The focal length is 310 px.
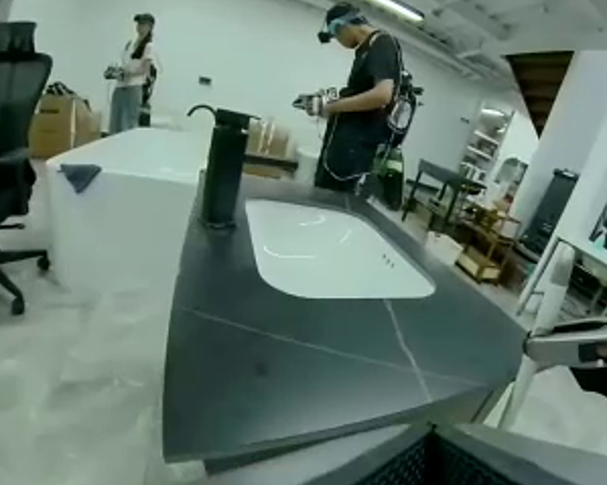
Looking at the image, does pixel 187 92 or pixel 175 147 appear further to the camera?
pixel 187 92

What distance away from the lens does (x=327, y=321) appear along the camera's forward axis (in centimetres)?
34.0

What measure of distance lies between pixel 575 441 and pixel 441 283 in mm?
1336

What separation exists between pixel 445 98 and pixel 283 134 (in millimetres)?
2641

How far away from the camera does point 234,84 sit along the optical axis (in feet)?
14.419

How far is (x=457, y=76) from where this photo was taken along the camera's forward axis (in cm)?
430.3

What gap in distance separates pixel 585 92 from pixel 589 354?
11.562ft

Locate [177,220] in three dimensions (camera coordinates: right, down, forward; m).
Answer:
(-0.581, -0.106, 1.496)

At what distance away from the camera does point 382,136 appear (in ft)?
5.070

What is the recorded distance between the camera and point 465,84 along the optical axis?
4.341 meters

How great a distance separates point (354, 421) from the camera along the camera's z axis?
0.716 ft

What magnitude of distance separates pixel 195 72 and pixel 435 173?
11.632ft

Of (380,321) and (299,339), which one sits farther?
(380,321)

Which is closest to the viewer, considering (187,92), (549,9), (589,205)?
(589,205)

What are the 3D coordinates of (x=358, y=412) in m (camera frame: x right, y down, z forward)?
(0.036, 0.137, 0.225)

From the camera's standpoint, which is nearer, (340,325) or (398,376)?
(398,376)

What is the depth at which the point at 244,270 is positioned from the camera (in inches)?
16.30

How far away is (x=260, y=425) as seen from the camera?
20.9 centimetres

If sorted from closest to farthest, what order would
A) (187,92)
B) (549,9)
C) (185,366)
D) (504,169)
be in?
(185,366) < (549,9) < (504,169) < (187,92)

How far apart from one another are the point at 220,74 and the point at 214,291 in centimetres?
476.8

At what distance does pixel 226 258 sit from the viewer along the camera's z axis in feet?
1.430

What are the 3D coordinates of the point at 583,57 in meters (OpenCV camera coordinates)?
(2.601, -2.067, 2.040)

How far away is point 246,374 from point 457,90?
5469 mm
